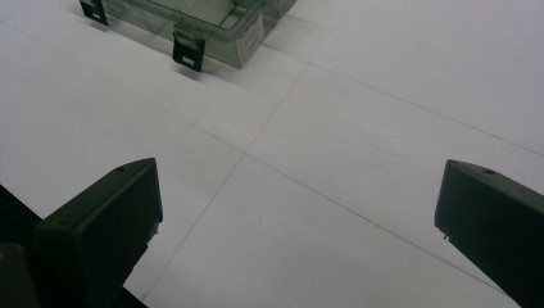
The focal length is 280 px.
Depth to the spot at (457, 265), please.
I'd say 15.6 cm.
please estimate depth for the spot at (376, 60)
It's about 22.1 cm away.
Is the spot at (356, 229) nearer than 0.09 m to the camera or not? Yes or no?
no
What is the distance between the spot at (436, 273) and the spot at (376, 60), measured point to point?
They're about 15.6 cm apart.
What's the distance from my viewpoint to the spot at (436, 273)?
Maybe 15.5 cm.
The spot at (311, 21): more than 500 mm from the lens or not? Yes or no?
no
